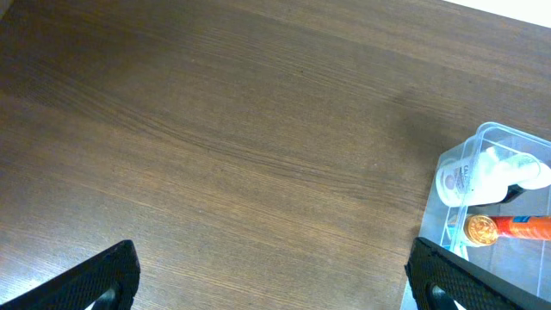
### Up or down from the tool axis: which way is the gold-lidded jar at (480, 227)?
It's down.

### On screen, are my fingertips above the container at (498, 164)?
No.

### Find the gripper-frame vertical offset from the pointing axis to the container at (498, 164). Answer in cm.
The gripper should go 8.1 centimetres down.

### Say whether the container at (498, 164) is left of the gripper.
no

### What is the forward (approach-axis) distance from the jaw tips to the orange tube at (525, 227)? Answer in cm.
It's 19.1 centimetres.

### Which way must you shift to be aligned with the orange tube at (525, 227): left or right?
Should be right.

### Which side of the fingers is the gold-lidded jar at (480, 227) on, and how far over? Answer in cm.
27.0 centimetres right, approximately.

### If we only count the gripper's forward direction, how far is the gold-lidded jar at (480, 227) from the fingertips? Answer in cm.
Still 21.6 centimetres.

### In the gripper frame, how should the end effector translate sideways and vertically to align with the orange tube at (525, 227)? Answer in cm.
Shift 30.0 centimetres right and 15.2 centimetres down.

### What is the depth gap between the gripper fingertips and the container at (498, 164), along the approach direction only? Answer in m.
0.221 metres along the approach axis.

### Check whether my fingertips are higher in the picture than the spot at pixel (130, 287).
Yes.

